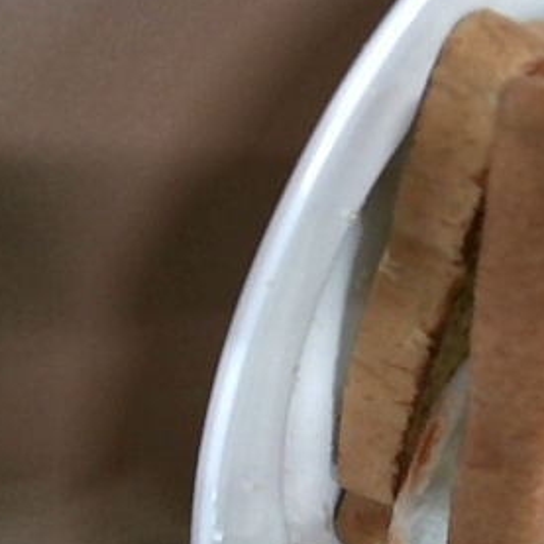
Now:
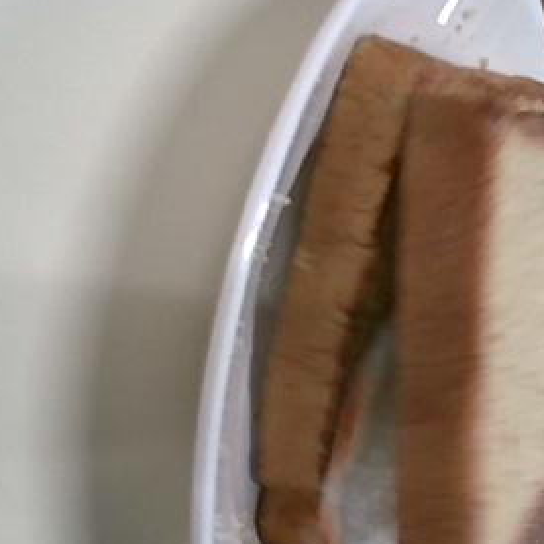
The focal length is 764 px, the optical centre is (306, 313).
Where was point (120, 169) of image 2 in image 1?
out of view
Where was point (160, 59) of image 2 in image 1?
out of view
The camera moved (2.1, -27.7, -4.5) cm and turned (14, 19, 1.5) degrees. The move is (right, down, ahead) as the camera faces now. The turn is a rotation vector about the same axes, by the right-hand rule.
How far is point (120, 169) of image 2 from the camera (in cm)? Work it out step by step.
In image 1: out of view, so can't triangulate
Estimated depth ≈ 14.1 cm
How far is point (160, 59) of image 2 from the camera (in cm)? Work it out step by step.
In image 1: out of view, so can't triangulate
Estimated depth ≈ 14.4 cm
